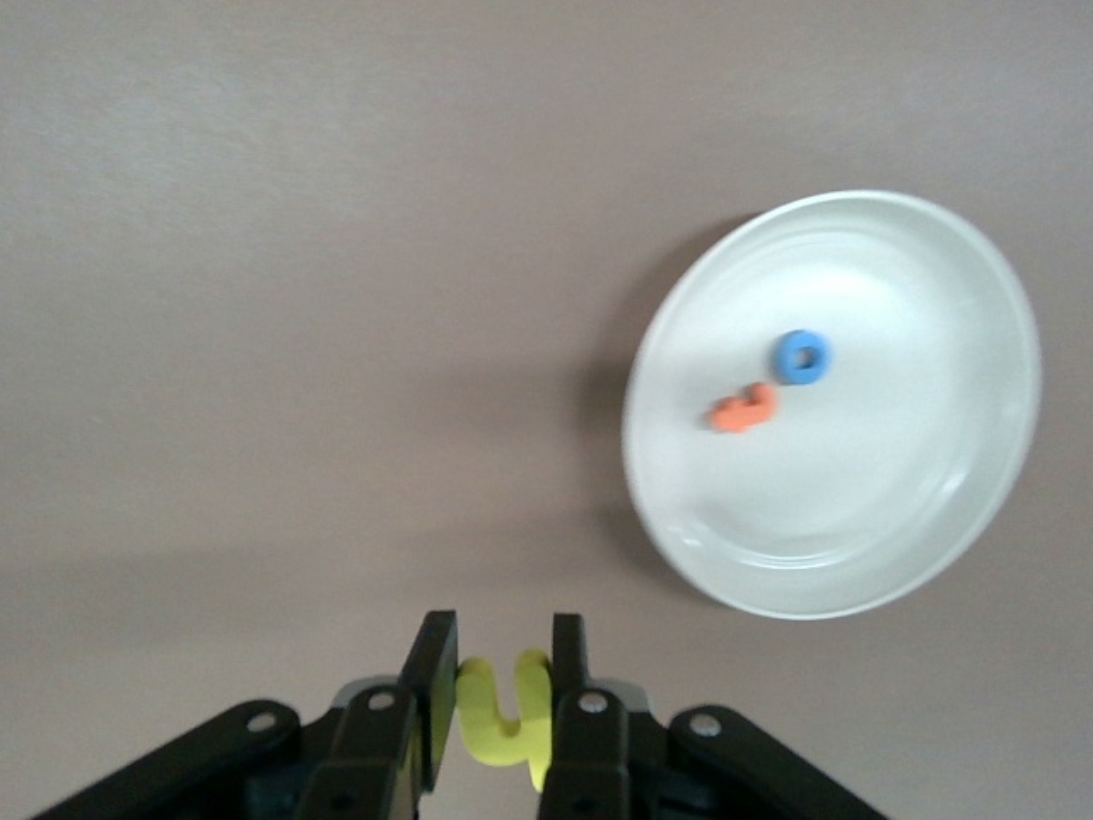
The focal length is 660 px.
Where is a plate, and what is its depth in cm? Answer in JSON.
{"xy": [825, 511], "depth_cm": 33.1}
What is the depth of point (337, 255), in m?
0.278
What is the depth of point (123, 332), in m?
0.273
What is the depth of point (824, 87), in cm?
28.8
